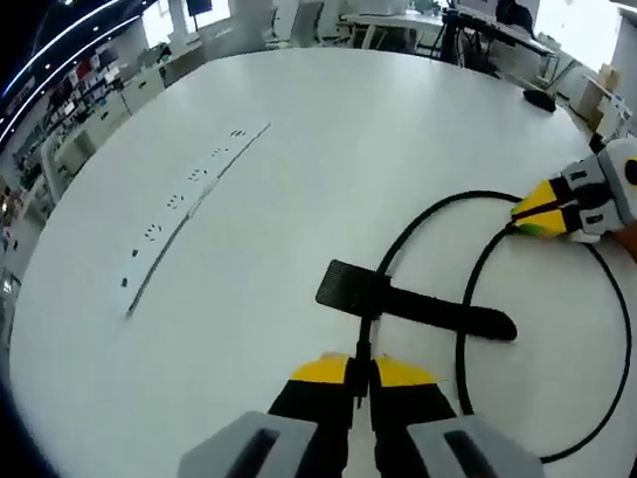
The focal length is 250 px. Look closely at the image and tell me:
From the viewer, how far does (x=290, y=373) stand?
0.140m

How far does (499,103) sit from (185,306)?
54.6 centimetres

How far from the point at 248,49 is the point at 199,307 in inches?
79.13

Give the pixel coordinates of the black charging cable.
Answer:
[629, 338]

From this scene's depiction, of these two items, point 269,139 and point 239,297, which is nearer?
point 239,297

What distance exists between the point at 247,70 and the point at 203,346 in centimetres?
60.5

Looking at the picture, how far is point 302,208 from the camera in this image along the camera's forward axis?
0.696 ft

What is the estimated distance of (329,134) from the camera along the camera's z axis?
0.888 ft

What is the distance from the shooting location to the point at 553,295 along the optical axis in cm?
13.1

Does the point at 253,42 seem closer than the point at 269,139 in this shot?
No

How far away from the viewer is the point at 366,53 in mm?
488

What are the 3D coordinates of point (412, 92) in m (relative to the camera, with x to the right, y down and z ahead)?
(0.141, -0.238, 0.326)

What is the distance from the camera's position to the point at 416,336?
0.142m

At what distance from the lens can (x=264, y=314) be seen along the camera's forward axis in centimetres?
16.4

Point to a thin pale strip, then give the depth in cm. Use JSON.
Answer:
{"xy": [186, 202], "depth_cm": 23.8}

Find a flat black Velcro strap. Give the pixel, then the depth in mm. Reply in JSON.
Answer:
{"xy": [414, 302], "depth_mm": 153}

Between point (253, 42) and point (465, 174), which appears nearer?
point (465, 174)

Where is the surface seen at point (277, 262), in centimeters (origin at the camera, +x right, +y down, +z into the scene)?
(-3.1, 1.8, 18.6)

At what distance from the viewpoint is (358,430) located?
114 millimetres

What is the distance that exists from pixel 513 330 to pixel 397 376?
4.53 inches

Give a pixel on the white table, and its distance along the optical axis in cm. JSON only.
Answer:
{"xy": [314, 185], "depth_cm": 22.6}
